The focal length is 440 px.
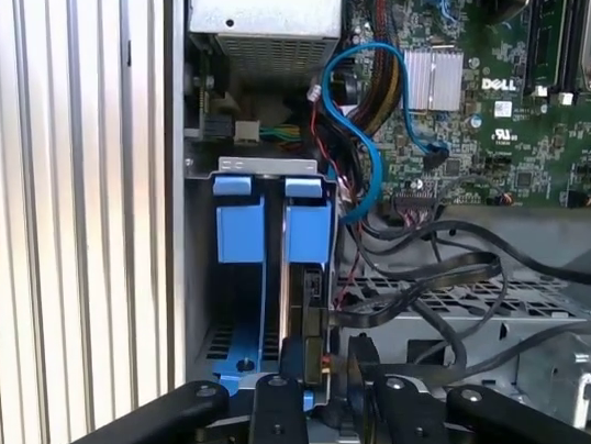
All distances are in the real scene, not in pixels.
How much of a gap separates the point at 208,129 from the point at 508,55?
24.4 centimetres

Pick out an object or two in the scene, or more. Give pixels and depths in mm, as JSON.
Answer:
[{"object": "disk", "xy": [298, 280], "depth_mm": 208}]

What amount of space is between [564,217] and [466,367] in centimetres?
17.4

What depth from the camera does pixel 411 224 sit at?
33.3cm

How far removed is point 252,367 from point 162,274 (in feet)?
0.517

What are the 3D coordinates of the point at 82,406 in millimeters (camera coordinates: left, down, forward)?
(188, 163, 380)

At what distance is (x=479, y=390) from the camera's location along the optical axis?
0.109 m

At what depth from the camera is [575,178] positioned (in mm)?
341

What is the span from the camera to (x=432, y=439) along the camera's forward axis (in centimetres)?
8.6

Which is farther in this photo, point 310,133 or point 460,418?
point 310,133

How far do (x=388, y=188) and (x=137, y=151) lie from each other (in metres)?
0.201

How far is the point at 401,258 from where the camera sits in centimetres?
35.6

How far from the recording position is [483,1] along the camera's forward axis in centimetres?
29.3

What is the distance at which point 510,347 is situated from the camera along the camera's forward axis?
260 millimetres

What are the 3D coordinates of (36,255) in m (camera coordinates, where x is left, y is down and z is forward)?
(0.215, 0.028, 0.356)

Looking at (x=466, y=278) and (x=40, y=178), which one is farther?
(x=40, y=178)

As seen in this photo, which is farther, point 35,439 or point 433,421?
point 35,439

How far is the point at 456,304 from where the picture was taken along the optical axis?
29.2cm
